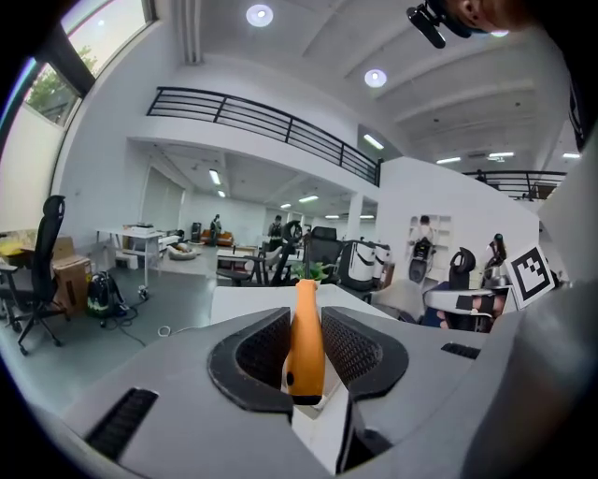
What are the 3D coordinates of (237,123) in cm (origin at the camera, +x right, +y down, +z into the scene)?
(-129.8, -230.4, 221.9)

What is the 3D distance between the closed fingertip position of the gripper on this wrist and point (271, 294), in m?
0.586

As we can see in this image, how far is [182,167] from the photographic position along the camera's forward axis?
3.323 metres

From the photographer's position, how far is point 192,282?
2174 millimetres

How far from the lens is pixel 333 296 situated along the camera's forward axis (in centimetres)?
73.0

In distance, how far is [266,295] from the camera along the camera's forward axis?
0.617m

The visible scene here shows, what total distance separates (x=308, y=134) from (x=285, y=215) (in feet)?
13.031

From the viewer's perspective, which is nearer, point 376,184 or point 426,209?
point 426,209

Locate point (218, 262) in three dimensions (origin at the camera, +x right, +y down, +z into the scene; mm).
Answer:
(-1525, 416, 2315)

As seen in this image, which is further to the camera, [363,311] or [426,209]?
[426,209]

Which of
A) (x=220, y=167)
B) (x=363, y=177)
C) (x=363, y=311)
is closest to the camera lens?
(x=363, y=311)

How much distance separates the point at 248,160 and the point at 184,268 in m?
2.964

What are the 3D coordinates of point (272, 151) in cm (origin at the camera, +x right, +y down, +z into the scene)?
(-58.4, -169.0, 242.7)

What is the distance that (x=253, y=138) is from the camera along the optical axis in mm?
2230

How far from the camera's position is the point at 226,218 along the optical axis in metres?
5.624

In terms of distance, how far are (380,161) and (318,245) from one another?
164.06 inches

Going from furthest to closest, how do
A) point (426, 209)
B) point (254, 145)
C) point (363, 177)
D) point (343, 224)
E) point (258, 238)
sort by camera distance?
point (343, 224), point (258, 238), point (363, 177), point (426, 209), point (254, 145)

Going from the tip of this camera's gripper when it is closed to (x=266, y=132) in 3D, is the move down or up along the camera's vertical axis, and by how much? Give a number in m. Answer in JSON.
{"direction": "up", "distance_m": 2.287}

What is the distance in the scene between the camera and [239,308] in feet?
1.533

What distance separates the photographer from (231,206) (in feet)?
18.456

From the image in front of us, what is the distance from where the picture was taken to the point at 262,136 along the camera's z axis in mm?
2291

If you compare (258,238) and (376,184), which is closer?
(376,184)

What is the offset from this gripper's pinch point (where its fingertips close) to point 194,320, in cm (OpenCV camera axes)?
(-121.2, 85.1, 111.6)

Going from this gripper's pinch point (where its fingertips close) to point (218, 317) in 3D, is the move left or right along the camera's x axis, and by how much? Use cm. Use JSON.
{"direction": "left", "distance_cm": 28.0}

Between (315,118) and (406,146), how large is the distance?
4.372 metres

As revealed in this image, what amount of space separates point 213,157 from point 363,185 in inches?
155.86

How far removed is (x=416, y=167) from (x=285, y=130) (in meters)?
3.395
